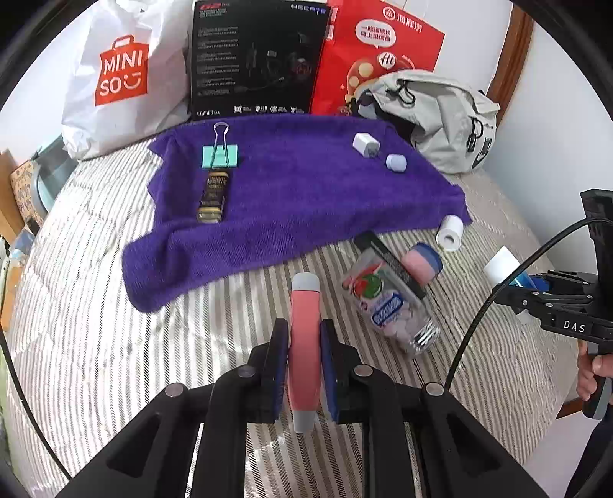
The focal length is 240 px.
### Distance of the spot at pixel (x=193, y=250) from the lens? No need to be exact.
about 15cm

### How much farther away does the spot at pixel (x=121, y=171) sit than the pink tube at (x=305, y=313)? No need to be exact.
about 11cm

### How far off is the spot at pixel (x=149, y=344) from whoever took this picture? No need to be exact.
about 13cm

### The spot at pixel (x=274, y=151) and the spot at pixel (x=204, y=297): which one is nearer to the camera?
the spot at pixel (x=204, y=297)

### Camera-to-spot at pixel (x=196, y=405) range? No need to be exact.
about 6cm

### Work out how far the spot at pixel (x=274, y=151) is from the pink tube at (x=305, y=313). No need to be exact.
about 24cm

